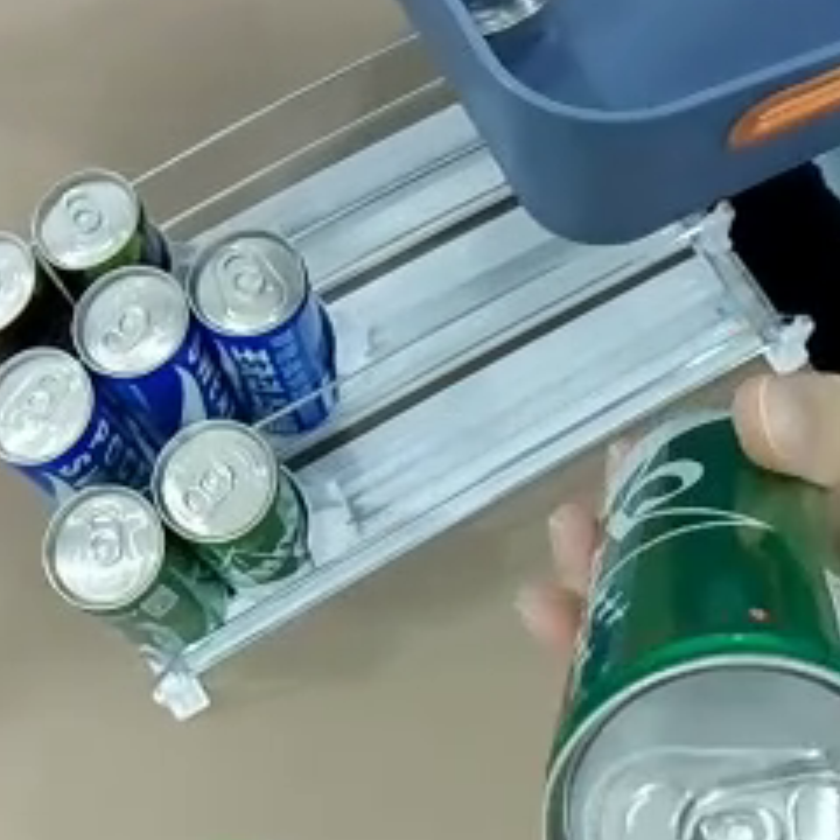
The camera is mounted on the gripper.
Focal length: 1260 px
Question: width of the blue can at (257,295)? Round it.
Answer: Around 5 cm

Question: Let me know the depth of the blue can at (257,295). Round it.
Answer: Around 51 cm

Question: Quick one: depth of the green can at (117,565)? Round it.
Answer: Around 48 cm

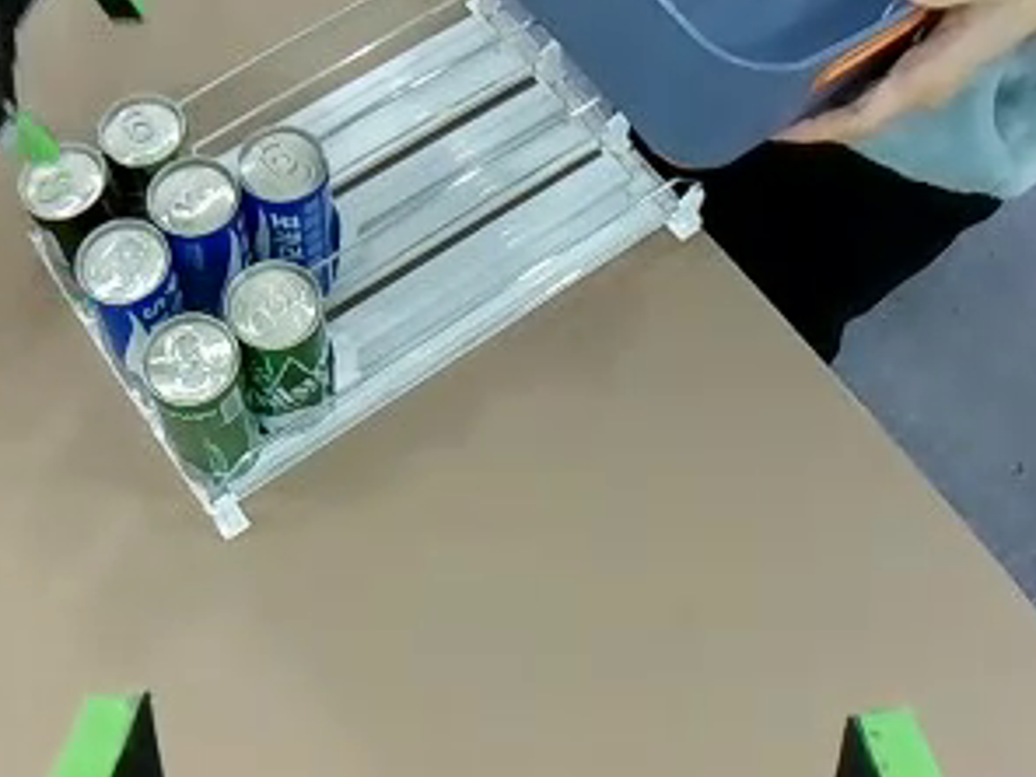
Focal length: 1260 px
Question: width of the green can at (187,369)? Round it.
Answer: Around 5 cm

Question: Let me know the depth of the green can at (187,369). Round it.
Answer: Around 63 cm

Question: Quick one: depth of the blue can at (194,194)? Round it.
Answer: Around 67 cm

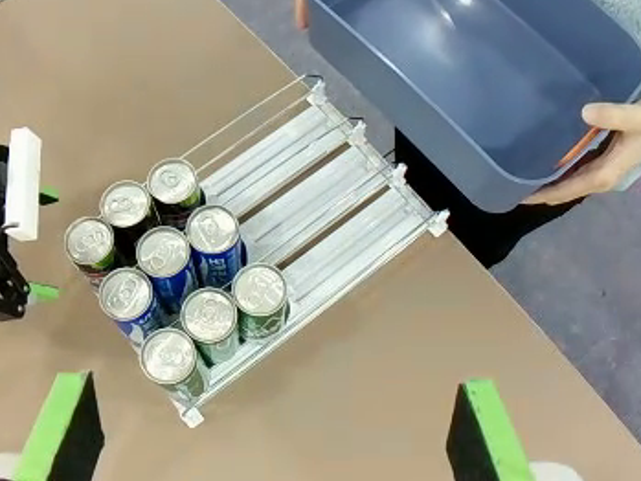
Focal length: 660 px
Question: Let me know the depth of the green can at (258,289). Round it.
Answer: Around 61 cm

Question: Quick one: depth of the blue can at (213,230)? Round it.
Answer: Around 63 cm

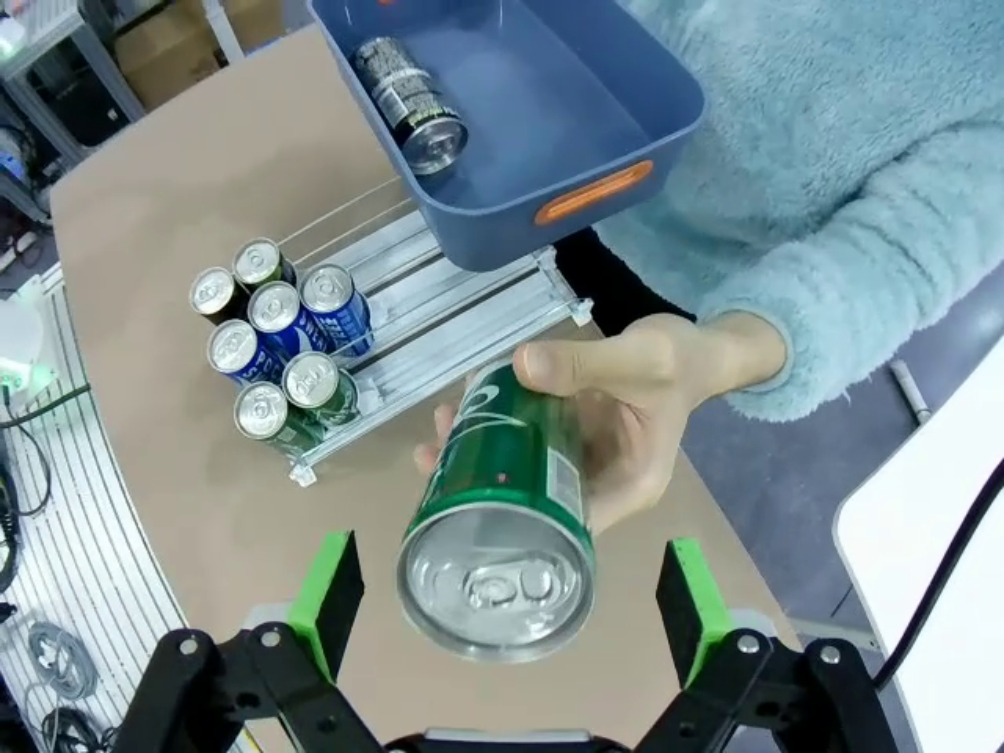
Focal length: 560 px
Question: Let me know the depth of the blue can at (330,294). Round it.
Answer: Around 50 cm

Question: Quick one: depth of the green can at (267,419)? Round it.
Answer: Around 47 cm

